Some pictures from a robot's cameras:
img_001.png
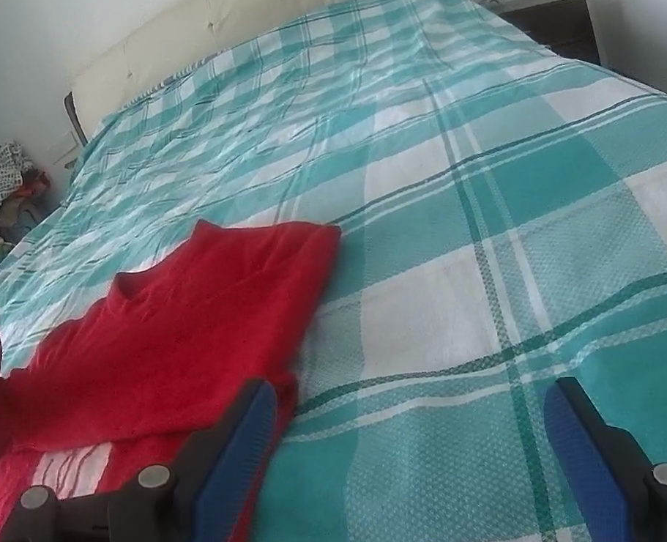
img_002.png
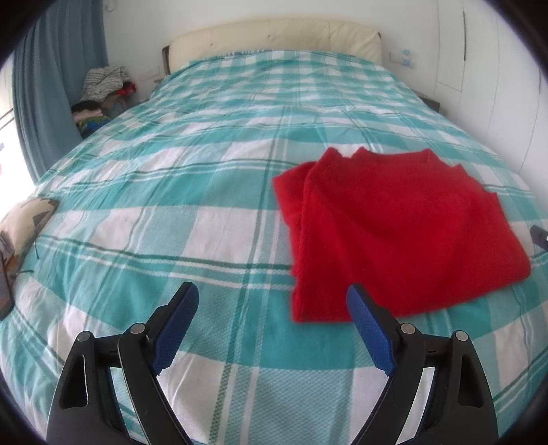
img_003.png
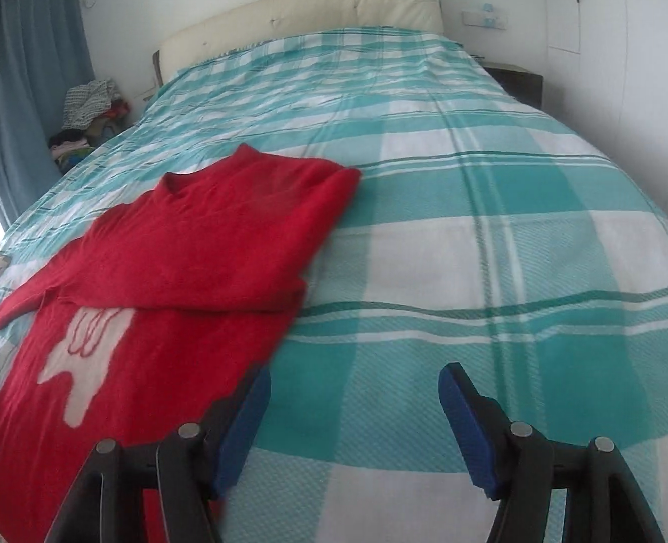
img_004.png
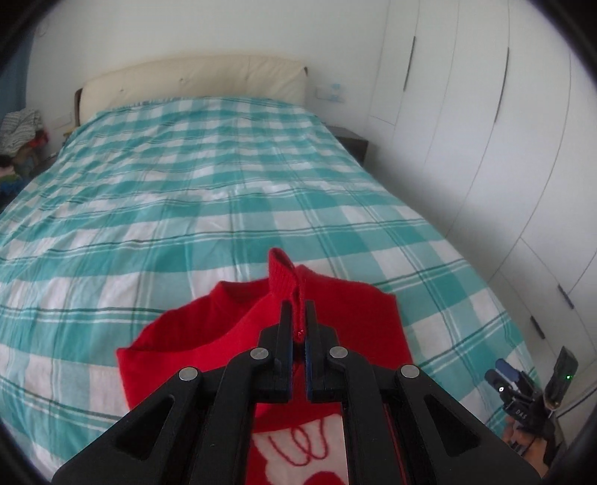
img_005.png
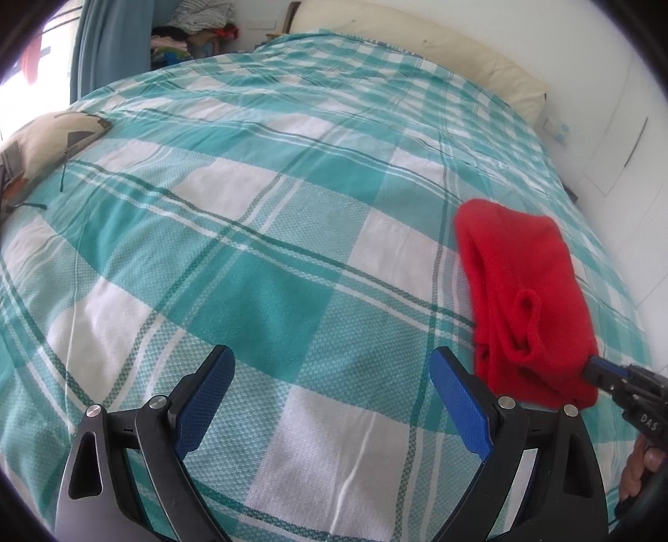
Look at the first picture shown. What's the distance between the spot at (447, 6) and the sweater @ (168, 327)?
1206 millimeters
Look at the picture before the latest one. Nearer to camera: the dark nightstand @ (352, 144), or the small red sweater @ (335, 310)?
The nearer one is the small red sweater.
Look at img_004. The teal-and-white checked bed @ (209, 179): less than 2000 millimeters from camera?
Yes.
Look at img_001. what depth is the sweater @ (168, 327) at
That's 349 millimeters.
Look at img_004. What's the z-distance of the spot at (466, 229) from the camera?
The depth is 1018 millimeters.
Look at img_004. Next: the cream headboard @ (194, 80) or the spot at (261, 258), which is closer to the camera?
That would be the spot at (261, 258).
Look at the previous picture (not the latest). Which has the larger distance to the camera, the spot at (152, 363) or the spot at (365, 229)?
the spot at (365, 229)
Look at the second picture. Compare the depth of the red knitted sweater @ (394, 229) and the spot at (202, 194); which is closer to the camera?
The red knitted sweater @ (394, 229) is closer.
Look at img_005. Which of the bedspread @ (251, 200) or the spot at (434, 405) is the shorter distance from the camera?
The nearer one is the spot at (434, 405).
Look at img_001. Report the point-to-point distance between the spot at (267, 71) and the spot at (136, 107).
Roughly 619 millimeters in a straight line.
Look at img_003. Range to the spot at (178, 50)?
It's about 1330 millimeters away.
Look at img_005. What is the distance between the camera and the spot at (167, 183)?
Looks like 201 millimeters.
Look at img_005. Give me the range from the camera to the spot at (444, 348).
About 106 millimeters from the camera.
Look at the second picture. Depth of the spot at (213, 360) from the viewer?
I'd estimate 138 millimeters.
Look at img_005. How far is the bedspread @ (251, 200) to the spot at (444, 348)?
Estimated: 188 millimeters.
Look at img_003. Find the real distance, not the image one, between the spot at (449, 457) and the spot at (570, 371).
~79 millimeters
